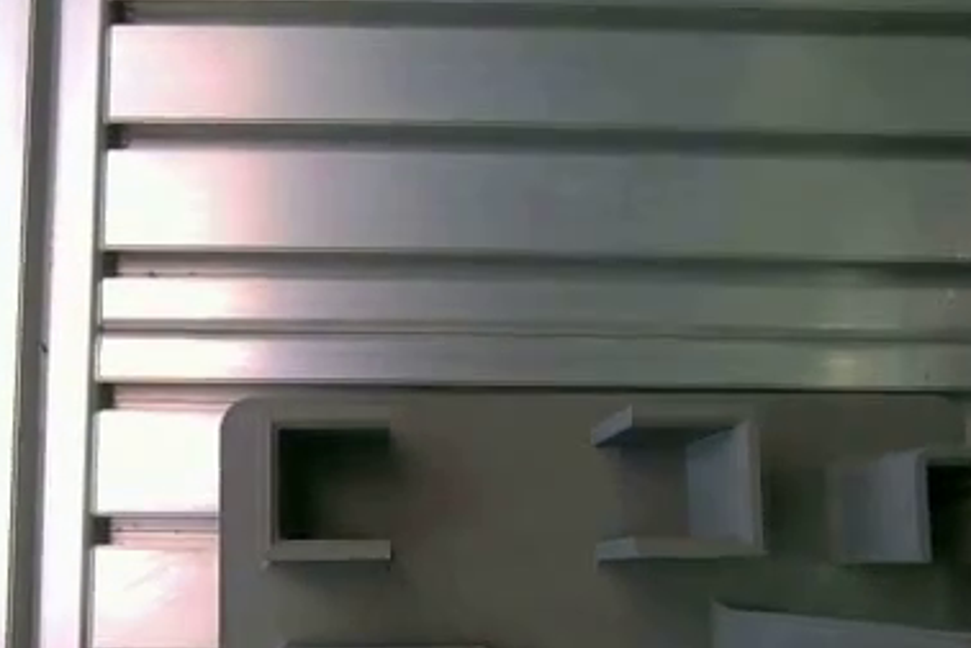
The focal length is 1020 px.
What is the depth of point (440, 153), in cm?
31.0
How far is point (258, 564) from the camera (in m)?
0.294
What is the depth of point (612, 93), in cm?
31.2
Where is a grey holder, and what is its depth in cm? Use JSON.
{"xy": [923, 505], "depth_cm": 25.6}
